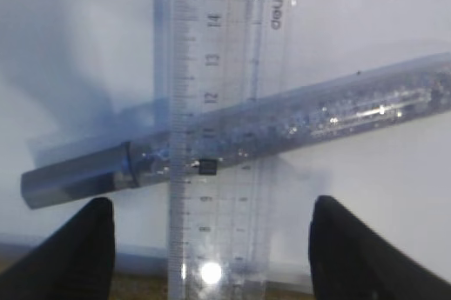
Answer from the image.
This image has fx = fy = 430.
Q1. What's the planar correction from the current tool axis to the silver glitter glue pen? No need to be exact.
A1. Right 58 millimeters; up 38 millimeters.

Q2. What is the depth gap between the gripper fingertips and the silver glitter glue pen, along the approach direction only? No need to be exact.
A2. 12 millimeters.

